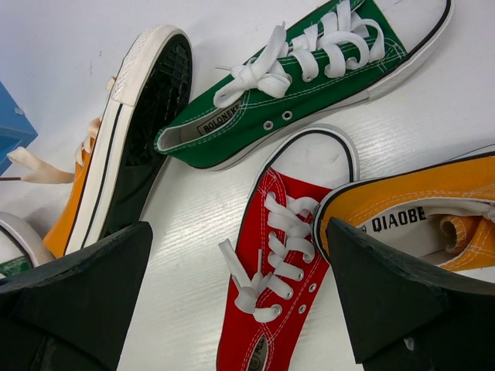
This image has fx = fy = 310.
gripper pushed 0.05 m where it points... still short of the orange shoe seen at 119,164? Reply YES or NO.
YES.
What is the depth gap between the gripper fingertips and the green sneaker seen at 353,49, along the approach direction only in meters?
Along the gripper's pointing direction, the green sneaker seen at 353,49 lies ahead of the fingertips by 0.13 m.
Is the green sneaker seen at 353,49 leftward or rightward of the gripper?
Relative to the gripper, the green sneaker seen at 353,49 is on the right.
from the fingertips, is the red shoe seen at 277,270 under 0.2 m away
Reply YES or NO.
YES.
distance left right from fingers to the orange shoe seen at 119,164 in meters?
To line the gripper up with the orange shoe seen at 119,164, it needs to move 0.10 m left.
